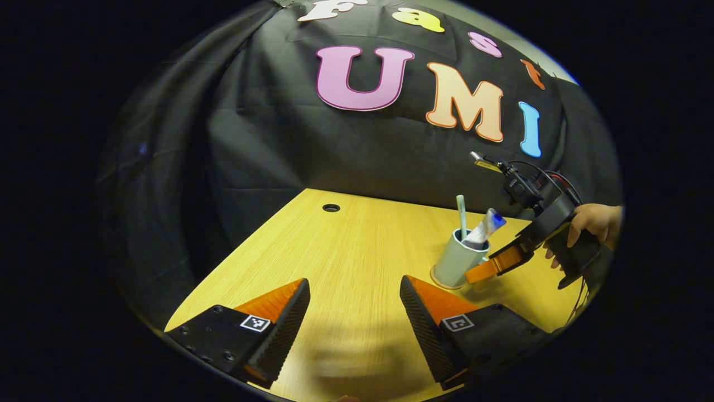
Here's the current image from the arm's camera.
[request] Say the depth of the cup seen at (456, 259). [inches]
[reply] I'd say 10.3 in.
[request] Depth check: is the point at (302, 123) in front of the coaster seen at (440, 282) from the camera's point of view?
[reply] no
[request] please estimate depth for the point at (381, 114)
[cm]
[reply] That's 50.2 cm.
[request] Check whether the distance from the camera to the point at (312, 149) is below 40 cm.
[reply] no
